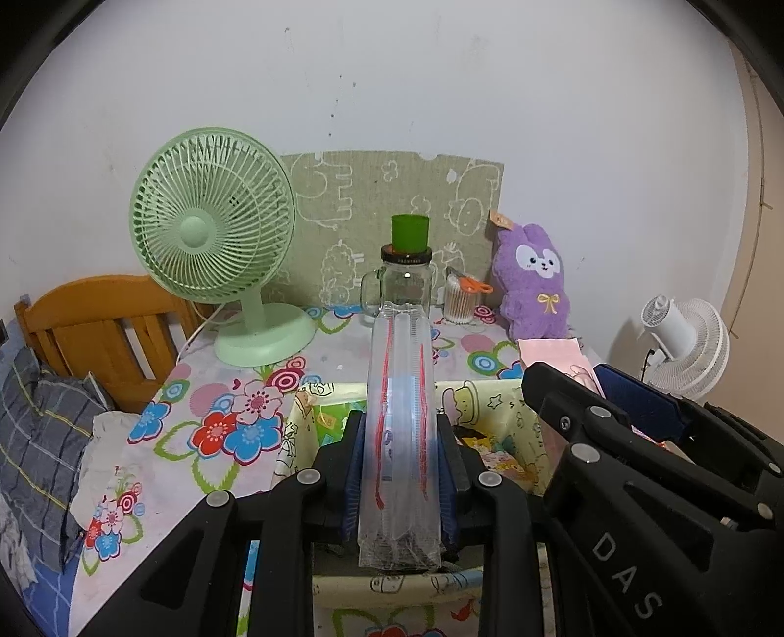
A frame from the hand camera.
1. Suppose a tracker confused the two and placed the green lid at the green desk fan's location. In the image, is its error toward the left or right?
left
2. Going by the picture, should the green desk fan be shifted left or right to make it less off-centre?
right
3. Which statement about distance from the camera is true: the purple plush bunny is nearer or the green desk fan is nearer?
the green desk fan is nearer
